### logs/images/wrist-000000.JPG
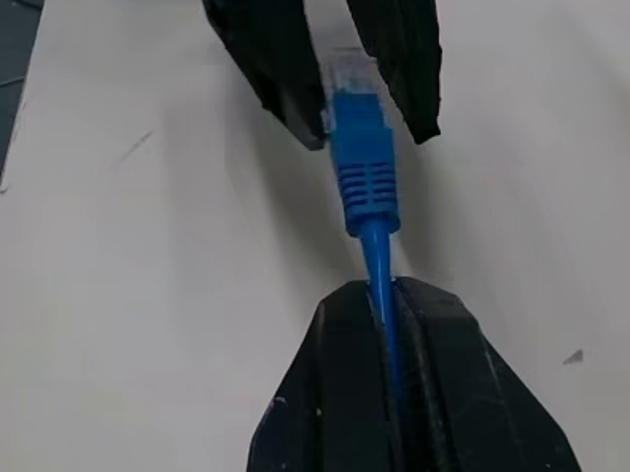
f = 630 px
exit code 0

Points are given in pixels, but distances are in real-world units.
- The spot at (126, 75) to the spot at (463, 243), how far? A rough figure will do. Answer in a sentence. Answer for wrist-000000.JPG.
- I'd say 14 centimetres.
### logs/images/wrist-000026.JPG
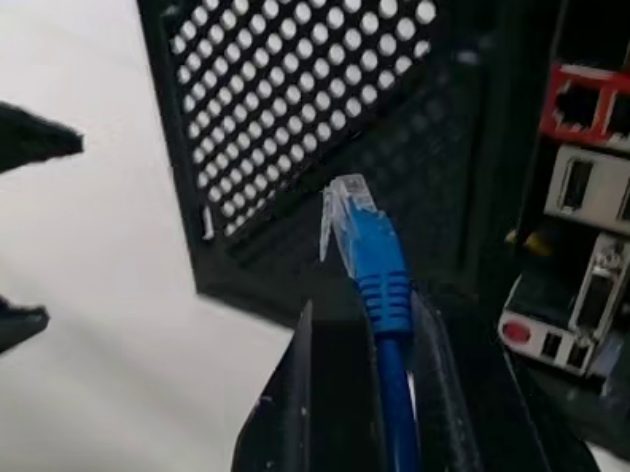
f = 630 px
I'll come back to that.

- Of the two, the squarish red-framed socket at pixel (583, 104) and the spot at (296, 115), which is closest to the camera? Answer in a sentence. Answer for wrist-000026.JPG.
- That's the squarish red-framed socket at pixel (583, 104).
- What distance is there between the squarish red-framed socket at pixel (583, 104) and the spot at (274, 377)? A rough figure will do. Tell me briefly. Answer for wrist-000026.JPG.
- Around 12 centimetres.
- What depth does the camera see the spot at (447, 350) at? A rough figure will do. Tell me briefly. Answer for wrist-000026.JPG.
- Roughly 7 centimetres.
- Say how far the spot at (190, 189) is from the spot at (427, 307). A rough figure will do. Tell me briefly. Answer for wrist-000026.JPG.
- Straight line: 18 centimetres.
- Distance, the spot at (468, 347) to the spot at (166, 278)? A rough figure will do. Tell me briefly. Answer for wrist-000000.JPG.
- roughly 12 centimetres
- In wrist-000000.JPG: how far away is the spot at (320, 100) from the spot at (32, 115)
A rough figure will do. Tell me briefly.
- Best guess: 13 centimetres.
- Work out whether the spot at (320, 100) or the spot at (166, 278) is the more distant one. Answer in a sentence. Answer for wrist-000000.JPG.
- The spot at (166, 278) is the farther one.
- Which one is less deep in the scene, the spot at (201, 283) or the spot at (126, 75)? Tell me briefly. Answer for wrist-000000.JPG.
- The spot at (201, 283).
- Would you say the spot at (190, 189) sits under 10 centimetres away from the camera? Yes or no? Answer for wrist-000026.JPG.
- no
